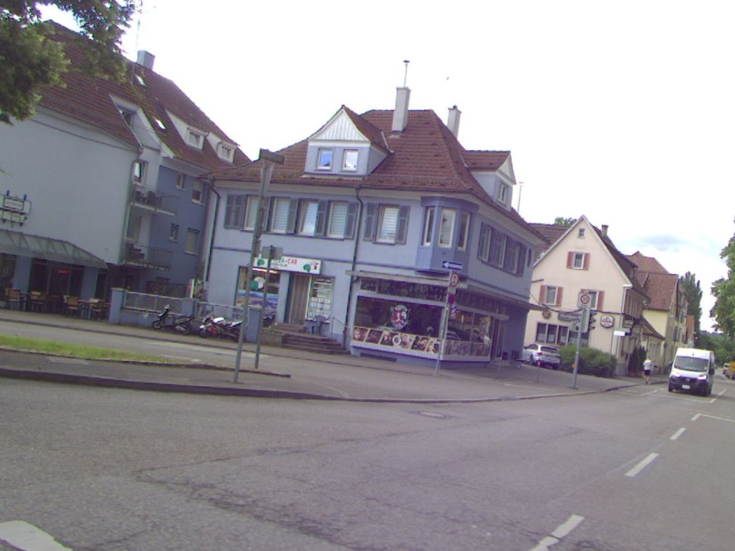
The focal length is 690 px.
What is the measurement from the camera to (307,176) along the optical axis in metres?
33.4

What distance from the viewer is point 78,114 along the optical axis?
3527 cm

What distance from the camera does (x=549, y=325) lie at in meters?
48.3

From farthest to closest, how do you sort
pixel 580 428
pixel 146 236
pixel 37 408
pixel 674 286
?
pixel 674 286 > pixel 146 236 > pixel 580 428 > pixel 37 408

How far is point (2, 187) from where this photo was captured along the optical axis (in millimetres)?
32593

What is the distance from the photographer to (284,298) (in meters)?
33.0

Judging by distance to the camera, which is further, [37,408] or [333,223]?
[333,223]

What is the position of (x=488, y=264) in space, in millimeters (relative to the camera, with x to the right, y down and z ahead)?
(5686, -515, 31860)

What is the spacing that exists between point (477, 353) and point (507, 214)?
6.68 metres

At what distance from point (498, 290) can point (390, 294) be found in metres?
6.34

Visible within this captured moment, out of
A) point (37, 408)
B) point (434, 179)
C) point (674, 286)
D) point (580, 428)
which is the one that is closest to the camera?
point (37, 408)

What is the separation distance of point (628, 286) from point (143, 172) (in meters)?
31.1

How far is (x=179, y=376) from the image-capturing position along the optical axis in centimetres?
1330

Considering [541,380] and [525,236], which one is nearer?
[541,380]

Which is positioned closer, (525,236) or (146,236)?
(525,236)

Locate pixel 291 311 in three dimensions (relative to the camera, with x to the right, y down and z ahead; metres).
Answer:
(-3.42, 1.65, 33.07)

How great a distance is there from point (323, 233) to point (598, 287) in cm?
2354

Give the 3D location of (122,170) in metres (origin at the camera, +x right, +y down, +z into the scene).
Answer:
(-11.88, -4.92, 36.70)

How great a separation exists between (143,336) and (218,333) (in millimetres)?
2903

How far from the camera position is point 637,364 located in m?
47.6

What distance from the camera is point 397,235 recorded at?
30223mm

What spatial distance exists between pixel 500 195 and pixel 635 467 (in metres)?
25.2

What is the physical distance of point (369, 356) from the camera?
3037cm
